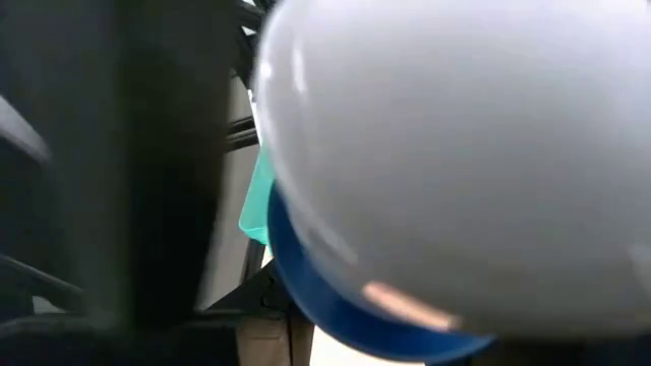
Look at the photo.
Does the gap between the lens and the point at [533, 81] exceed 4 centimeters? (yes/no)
No
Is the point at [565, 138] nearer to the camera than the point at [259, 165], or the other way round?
The point at [565, 138]
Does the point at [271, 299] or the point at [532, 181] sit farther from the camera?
The point at [271, 299]
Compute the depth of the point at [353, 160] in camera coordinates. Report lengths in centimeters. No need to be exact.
4 centimeters
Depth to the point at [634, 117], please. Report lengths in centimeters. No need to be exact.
3 centimeters
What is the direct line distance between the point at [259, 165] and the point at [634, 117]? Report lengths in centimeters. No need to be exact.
48 centimeters
